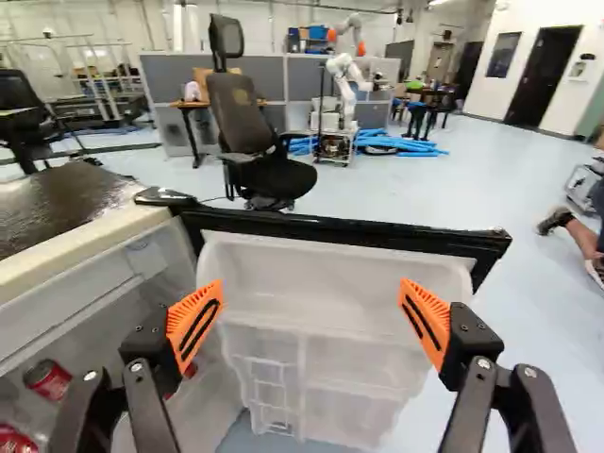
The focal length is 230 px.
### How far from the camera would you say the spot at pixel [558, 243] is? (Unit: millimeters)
It's roughly 1663 millimeters from the lens.

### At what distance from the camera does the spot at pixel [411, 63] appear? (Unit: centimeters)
The camera is 643.7 centimeters from the spot at pixel [411, 63].

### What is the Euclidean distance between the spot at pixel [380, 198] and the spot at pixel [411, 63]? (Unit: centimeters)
About 663.3 centimeters apart.

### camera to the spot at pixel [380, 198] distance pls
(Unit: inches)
87.7 inches, roughly.

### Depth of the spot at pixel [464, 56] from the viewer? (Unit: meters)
6.292 meters.

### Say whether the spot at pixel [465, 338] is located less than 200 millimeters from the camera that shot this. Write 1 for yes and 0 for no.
1

